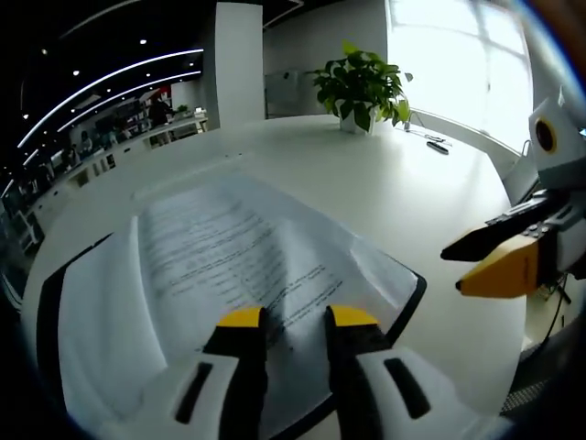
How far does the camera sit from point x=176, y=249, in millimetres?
It's 163 millimetres away.
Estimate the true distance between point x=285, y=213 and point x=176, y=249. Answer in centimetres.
Somewhere around 12.4 centimetres.
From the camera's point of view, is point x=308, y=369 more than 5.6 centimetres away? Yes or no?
Yes
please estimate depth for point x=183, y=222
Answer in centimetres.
The depth is 20.0 centimetres.
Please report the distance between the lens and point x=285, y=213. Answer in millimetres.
217 millimetres, roughly.
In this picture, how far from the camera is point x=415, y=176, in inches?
Close to 13.0 inches.
